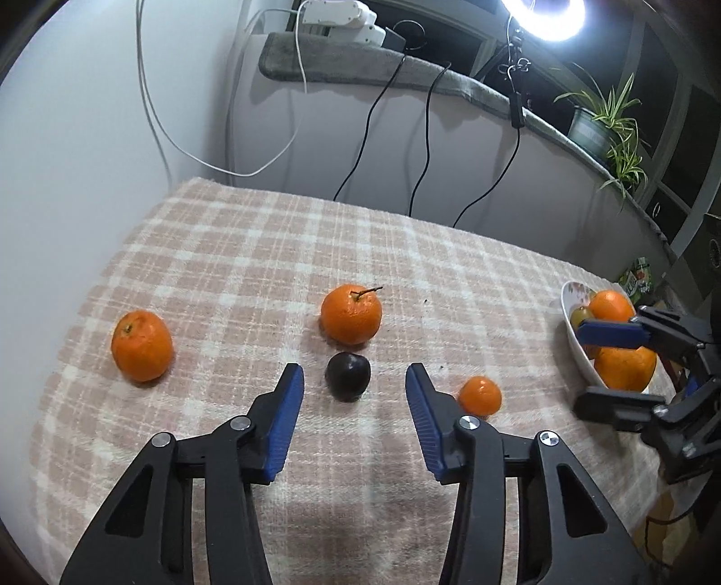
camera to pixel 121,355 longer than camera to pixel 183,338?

No

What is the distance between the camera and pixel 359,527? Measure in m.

0.100

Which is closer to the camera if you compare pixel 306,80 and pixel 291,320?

pixel 291,320

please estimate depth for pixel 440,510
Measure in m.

0.110

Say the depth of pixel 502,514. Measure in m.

0.040

